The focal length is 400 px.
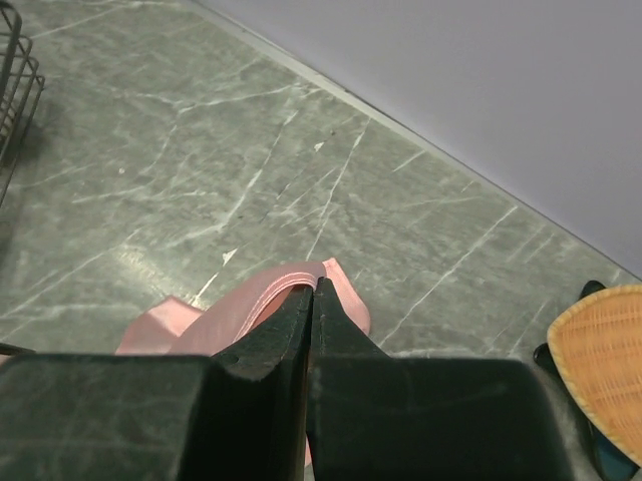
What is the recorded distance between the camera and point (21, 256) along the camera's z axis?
436mm

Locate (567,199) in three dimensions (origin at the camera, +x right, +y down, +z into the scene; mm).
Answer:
(316, -51, 518)

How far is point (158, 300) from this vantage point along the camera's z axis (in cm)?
43.8

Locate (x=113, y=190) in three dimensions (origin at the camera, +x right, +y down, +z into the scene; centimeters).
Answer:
(-26.3, -5.8, 48.0)

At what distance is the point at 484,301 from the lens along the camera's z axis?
1.606ft

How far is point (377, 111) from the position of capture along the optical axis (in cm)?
57.9

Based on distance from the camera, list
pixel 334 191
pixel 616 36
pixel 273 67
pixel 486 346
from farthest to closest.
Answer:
1. pixel 273 67
2. pixel 334 191
3. pixel 486 346
4. pixel 616 36

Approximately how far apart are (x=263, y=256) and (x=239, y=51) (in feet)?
1.078

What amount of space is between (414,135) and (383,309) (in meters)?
0.262

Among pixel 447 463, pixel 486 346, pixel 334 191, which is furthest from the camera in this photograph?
pixel 334 191

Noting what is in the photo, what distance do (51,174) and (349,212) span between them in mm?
370

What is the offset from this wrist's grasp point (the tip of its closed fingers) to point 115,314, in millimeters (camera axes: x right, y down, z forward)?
(-227, 64, 277)

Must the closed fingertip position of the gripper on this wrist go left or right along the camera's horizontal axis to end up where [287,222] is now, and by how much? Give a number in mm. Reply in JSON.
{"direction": "left", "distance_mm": 46}

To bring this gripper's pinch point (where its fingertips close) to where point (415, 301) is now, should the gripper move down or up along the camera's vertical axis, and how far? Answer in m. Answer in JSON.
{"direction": "down", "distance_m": 0.058}

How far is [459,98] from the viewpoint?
1.610ft

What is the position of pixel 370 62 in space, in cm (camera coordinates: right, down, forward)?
(5.7, -23.7, 52.8)

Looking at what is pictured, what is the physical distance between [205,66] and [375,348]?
0.592 meters

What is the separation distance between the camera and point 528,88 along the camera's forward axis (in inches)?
16.88

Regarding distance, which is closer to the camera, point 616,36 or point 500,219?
point 616,36

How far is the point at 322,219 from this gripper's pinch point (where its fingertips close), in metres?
0.355

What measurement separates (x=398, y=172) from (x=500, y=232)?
159 mm

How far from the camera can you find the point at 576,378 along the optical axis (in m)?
0.420

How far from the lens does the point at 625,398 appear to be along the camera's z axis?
43.4 cm

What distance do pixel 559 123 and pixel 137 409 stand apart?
20.19 inches

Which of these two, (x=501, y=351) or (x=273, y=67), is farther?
(x=273, y=67)

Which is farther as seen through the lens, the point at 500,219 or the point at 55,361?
the point at 500,219

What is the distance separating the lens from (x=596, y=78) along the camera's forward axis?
0.381 metres
